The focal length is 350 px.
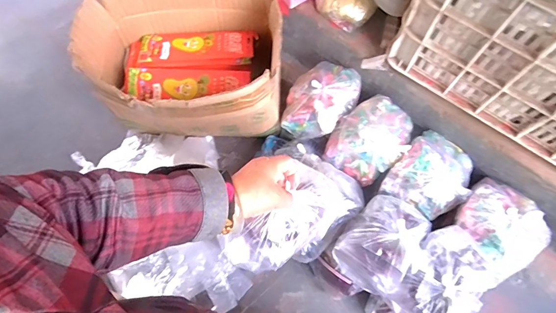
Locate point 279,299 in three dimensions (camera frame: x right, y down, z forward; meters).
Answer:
(0.004, 0.298, 0.735)

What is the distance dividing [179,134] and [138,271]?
0.304 meters

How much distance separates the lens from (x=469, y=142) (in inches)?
27.71

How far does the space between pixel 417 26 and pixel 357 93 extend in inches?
7.61

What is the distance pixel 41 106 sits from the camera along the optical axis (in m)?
0.893

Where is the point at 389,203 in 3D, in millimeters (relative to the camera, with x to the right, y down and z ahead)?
(202, 85, 639)

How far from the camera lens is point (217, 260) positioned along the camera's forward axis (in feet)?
2.473

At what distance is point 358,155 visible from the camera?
2.364 ft

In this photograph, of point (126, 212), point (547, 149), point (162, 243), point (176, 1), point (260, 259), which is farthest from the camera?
point (176, 1)

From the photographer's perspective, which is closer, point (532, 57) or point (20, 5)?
point (532, 57)

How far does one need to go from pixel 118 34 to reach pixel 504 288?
96.4 centimetres

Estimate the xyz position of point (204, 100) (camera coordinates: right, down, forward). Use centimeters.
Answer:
(-12.5, -9.5, 60.6)

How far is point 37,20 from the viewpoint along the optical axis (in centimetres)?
100.4

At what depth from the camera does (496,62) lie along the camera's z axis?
0.551 m

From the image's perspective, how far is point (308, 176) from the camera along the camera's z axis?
51.7cm

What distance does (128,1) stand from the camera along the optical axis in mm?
710

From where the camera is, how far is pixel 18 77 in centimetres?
91.7

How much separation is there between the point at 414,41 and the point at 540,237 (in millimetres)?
398

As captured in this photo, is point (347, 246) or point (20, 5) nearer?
point (347, 246)

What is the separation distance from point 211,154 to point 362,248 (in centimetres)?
40.0

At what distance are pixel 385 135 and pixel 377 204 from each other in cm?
13.8

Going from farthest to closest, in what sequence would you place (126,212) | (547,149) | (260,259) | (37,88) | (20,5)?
(20,5) > (37,88) > (547,149) > (260,259) > (126,212)

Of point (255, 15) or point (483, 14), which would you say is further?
point (255, 15)
